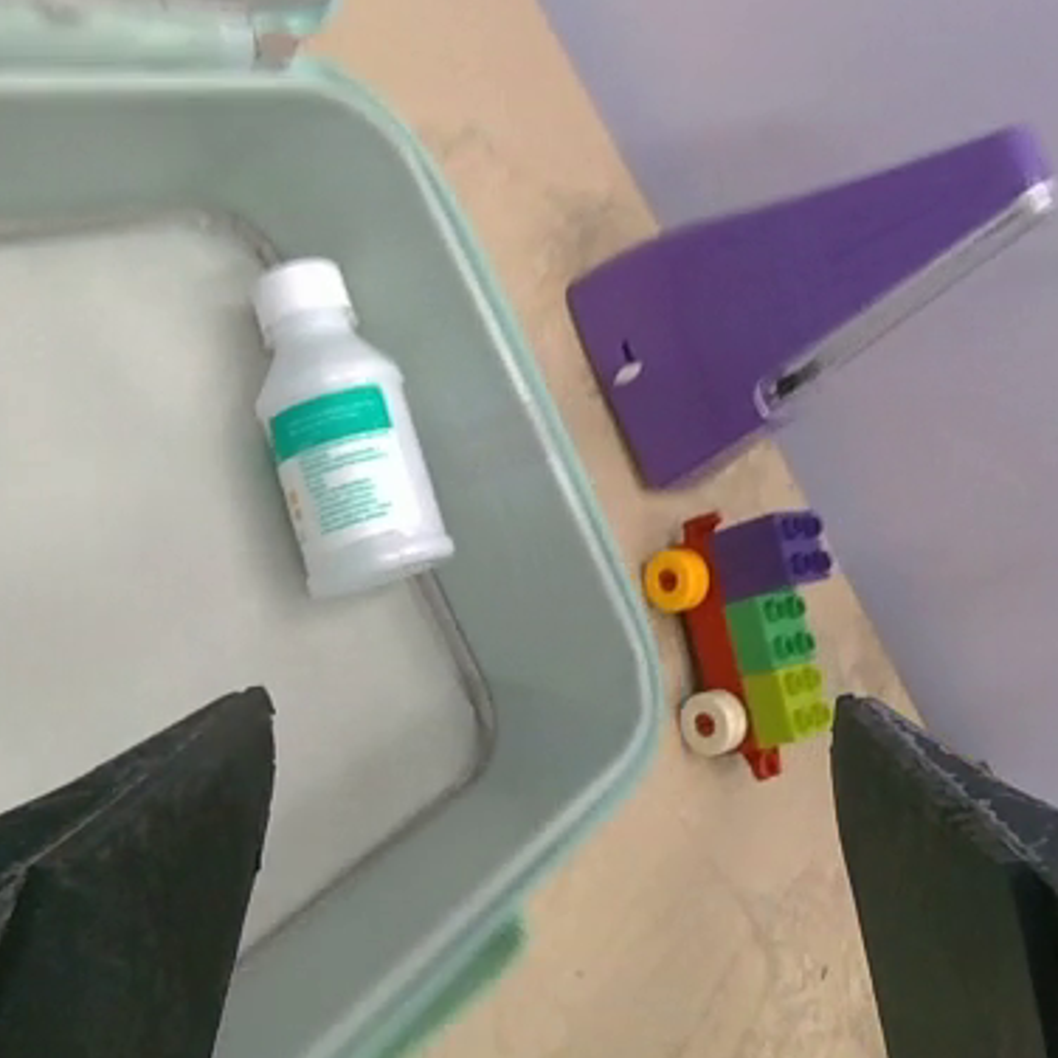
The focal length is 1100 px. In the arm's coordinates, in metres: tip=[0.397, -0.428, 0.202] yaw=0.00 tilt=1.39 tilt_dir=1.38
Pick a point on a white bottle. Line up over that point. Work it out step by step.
White bottle: pixel (330, 409)
Spot straight below the gripper: (16, 879)
Error right in the image ~ 0.042 m
Error up in the image ~ 0.134 m
Image right, in the arm's axes = (cos(yaw), sin(yaw)) = (cos(0.00), sin(0.00)) = (1.000, 0.000)
Image up, in the arm's axes = (-sin(yaw), cos(yaw)) = (0.000, 1.000)
Move = error right * image right + error up * image up = 0.042 * (1.000, 0.000) + 0.134 * (0.000, 1.000) = (0.042, 0.134) m
Goal = tip + move = (0.397, -0.428) + (0.042, 0.134) = (0.439, -0.294) m
Distance to move = sqrt(0.042**2 + 0.134**2) = 0.140 m
Already lined up (within 0.02 m)? 0.140 >= 0.02, so no
